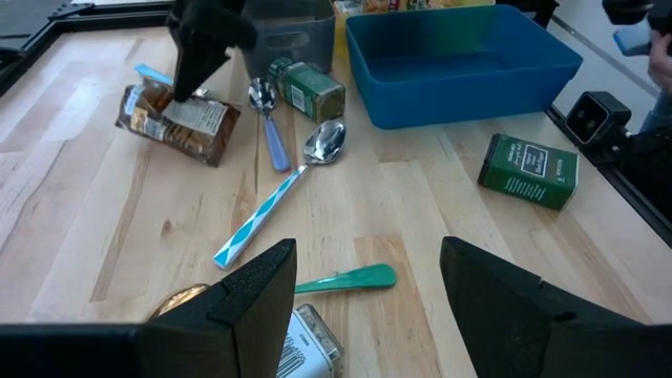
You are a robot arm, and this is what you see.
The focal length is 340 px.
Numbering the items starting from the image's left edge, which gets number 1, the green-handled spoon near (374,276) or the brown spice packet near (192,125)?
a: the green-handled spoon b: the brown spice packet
b

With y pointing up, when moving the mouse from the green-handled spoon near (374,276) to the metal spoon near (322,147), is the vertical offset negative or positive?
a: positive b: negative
a

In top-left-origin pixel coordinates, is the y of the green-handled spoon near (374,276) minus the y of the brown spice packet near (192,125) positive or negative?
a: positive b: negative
a

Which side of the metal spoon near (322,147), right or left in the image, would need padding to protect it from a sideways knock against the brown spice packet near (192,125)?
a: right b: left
b

